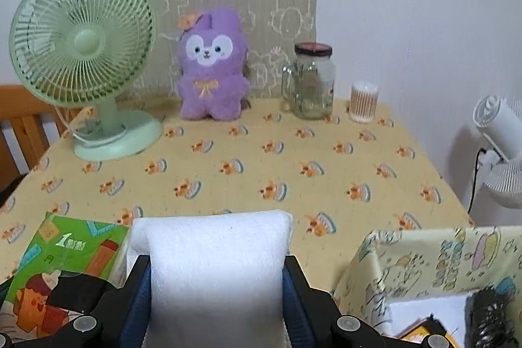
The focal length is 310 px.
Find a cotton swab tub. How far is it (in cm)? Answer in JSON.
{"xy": [364, 102], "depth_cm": 53.4}
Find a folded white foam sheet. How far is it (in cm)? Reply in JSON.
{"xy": [215, 279], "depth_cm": 10.4}
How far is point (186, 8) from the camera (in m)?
0.566
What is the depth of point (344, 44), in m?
0.581
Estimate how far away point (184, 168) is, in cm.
46.7
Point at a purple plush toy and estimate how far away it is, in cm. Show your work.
Position in the image: (212, 66)
Endpoints: (179, 64), (245, 64)
Size in pixels = 245 - 179 = 66 px
Real size: about 12.5 cm
Depth = focal length * real size / size in pixels = 310 * 12.5 / 66 = 58.7 cm
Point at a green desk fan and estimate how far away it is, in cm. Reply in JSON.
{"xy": [88, 61], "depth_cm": 37.0}
